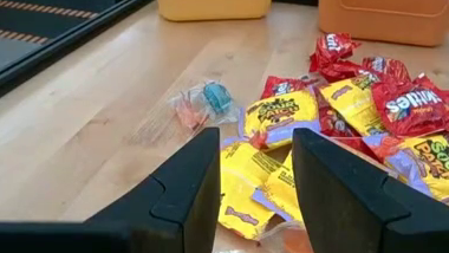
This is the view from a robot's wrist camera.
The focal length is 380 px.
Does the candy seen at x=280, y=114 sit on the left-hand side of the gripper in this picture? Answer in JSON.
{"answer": false}

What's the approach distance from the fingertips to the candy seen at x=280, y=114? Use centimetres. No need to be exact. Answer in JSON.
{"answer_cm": 22}

